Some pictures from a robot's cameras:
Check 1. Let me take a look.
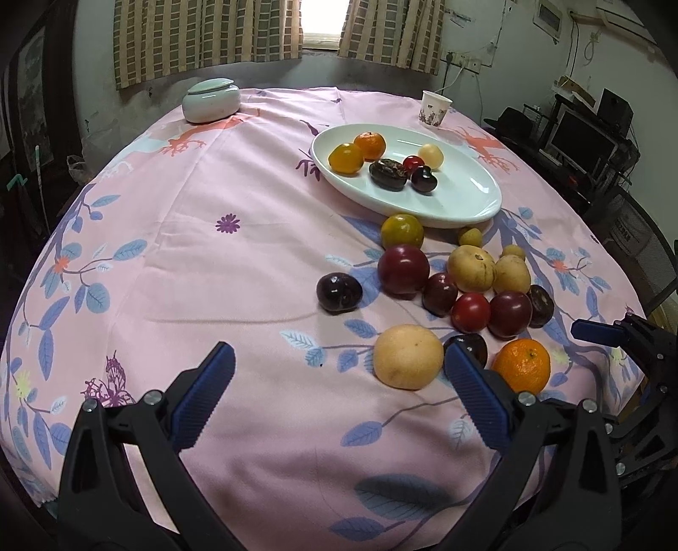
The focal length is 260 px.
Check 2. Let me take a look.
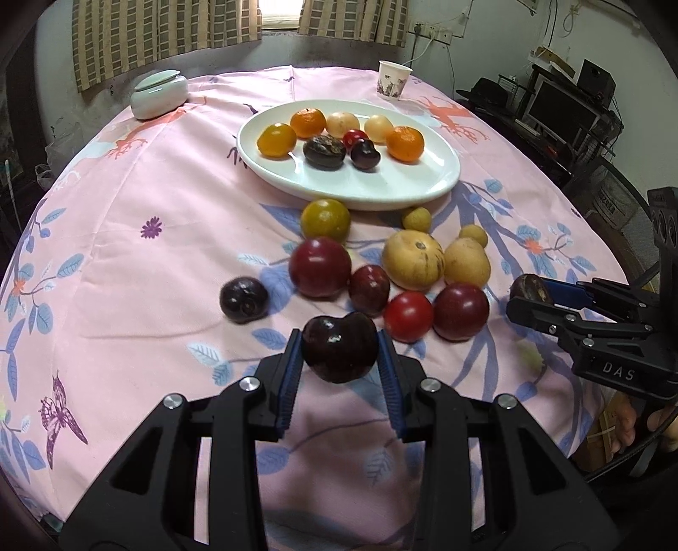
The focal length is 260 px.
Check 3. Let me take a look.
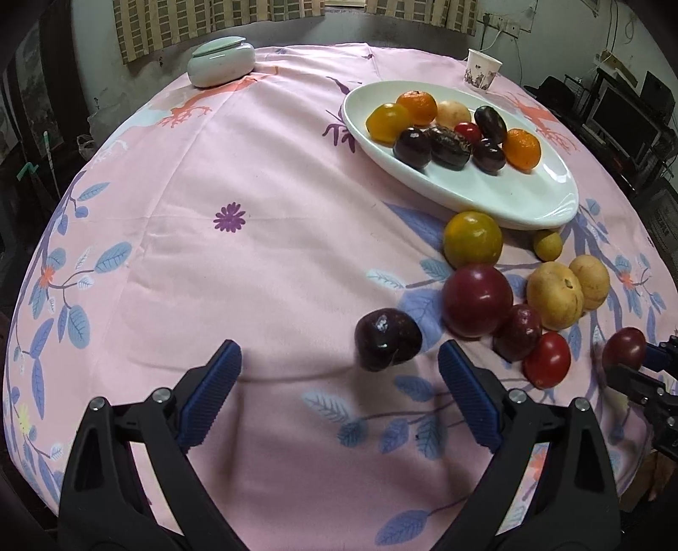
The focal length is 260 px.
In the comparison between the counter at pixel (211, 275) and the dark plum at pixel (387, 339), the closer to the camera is the dark plum.
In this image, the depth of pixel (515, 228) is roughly fifteen centimetres.
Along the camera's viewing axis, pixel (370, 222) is seventeen centimetres out.
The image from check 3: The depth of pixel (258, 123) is twenty-five centimetres.
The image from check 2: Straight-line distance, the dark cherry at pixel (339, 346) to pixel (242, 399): five centimetres.
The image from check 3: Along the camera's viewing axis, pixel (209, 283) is fifteen centimetres out.
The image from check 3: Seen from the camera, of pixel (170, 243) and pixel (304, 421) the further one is pixel (170, 243).
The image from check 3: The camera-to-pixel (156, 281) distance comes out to fifteen centimetres.
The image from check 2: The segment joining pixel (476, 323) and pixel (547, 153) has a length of one hundred eight centimetres.
